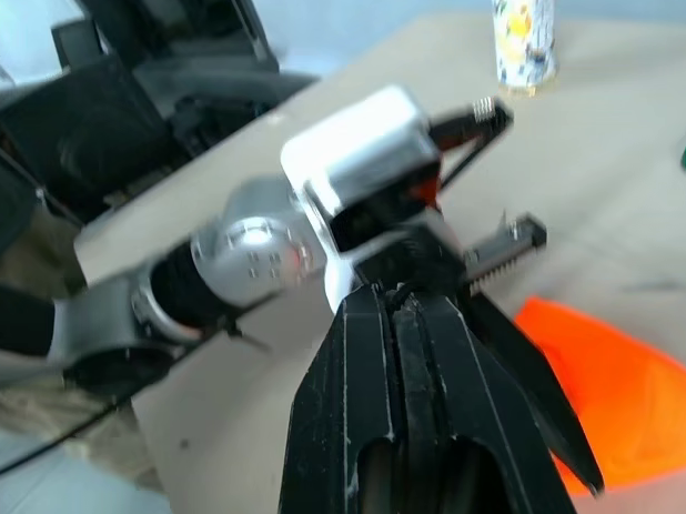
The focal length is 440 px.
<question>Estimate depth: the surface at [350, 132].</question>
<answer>The distance from the camera to the surface at [350, 132] is 139 millimetres.</answer>
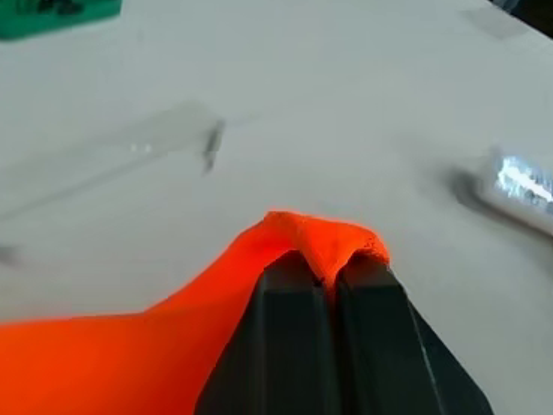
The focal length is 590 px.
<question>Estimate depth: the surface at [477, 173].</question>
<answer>The distance from the camera to the surface at [477, 173] is 412 millimetres.</answer>
